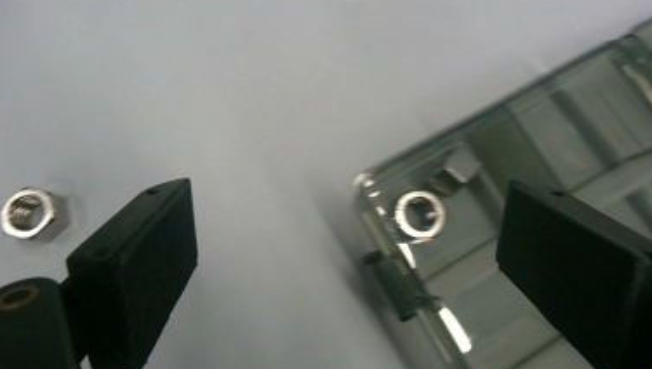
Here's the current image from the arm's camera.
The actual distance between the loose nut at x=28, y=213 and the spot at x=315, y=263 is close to 12.8 centimeters.
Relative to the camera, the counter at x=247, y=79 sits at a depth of 18.4 centimeters.
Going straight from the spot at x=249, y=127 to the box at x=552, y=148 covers 14.6 centimeters.
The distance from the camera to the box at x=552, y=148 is 18.7 centimeters.
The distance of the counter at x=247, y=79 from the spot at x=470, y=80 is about 11.2 centimeters.
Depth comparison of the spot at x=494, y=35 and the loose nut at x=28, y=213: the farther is the spot at x=494, y=35.
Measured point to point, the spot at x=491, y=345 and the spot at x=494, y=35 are 15.2 centimeters apart.
